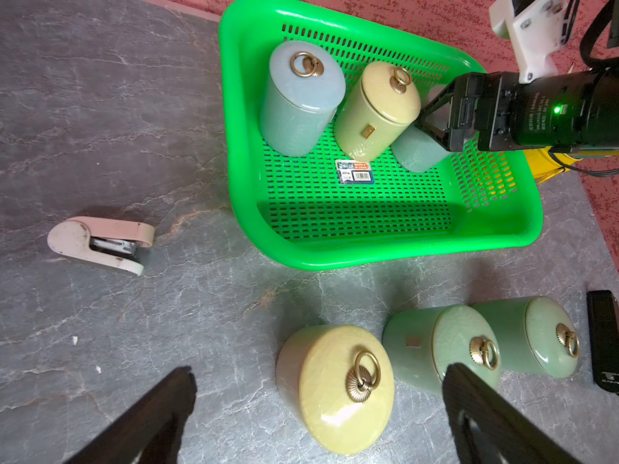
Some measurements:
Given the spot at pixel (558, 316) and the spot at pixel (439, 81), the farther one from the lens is the spot at pixel (439, 81).
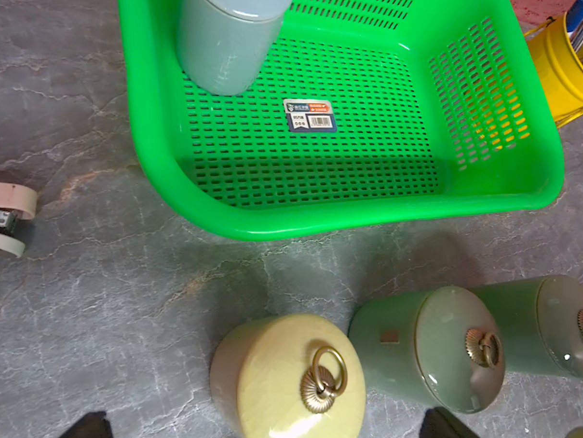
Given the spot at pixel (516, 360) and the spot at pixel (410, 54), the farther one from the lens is the spot at pixel (410, 54).
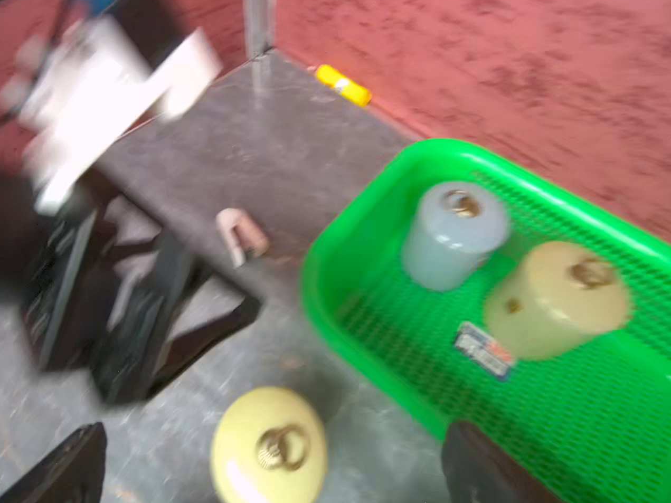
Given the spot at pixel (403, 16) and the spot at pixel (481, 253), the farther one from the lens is the spot at pixel (403, 16).
